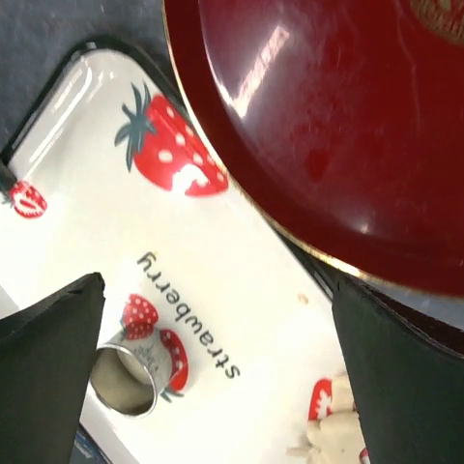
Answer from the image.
1. Locate a red plate and estimate the distance from the camera (cm). Return JSON.
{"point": [433, 135], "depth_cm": 20.2}
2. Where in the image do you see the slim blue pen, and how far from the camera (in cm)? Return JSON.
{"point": null, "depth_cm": null}
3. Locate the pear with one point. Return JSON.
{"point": null}
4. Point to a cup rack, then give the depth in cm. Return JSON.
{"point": null, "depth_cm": null}
5. Find the strawberry tray. Give the pixel, then the depth in cm. Return JSON.
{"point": [84, 222], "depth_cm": 30.9}
